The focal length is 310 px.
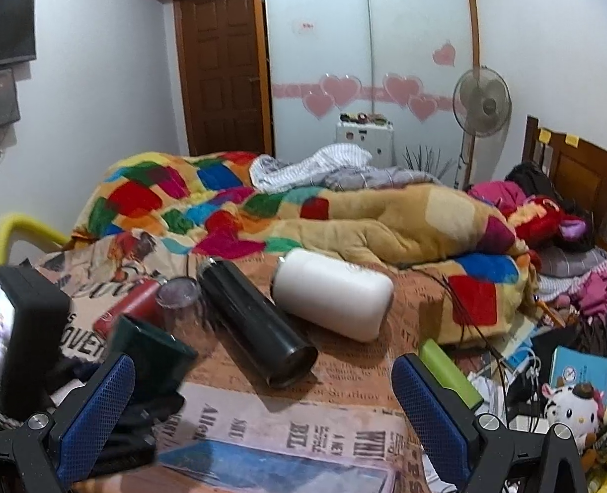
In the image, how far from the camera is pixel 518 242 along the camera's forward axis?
0.663 metres

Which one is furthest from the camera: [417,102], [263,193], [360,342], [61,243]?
[417,102]

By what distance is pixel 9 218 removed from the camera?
911 millimetres

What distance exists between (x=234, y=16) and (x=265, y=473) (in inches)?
119.92

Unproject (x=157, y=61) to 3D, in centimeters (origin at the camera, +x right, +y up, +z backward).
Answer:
(-123.1, 171.8, -217.9)

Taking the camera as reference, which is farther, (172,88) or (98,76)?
(172,88)

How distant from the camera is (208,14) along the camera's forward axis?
2135 mm

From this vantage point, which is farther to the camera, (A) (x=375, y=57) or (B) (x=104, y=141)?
(A) (x=375, y=57)

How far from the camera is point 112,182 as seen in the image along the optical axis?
835 millimetres

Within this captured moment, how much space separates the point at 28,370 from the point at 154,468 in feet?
0.662

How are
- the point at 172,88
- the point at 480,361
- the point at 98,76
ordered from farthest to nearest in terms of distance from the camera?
1. the point at 172,88
2. the point at 98,76
3. the point at 480,361

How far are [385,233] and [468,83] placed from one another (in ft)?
4.348

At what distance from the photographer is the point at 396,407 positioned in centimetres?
28.1

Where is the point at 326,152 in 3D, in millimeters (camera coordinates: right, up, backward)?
(90, 341, -1083)

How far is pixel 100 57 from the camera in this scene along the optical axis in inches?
56.53

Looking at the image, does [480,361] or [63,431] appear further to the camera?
[480,361]

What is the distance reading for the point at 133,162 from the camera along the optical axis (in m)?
0.961

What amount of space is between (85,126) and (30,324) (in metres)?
1.963

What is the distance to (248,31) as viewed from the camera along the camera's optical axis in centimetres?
222.2

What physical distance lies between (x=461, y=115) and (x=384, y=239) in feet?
4.281

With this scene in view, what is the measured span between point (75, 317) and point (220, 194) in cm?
66.6

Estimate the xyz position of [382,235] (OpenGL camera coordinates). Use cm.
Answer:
(18.0, 2.8, -68.8)

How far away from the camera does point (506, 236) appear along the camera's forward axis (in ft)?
2.109
